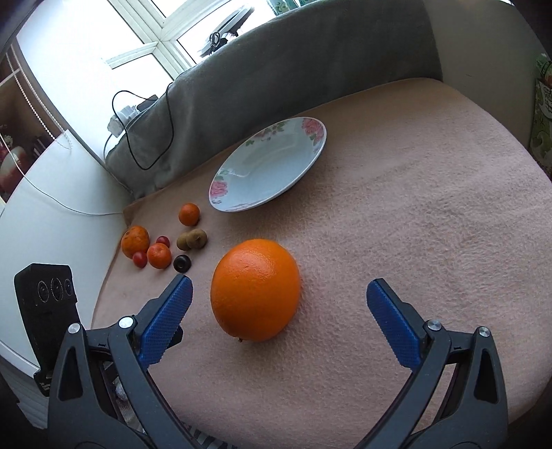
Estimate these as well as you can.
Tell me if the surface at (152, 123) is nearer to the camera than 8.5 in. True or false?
false
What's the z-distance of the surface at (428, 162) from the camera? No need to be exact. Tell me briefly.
The surface at (428, 162) lies at roughly 16 cm from the camera.
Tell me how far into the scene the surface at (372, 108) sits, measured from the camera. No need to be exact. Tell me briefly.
Seen from the camera, the surface at (372, 108) lies at a depth of 26 cm.
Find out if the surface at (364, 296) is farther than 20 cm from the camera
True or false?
false
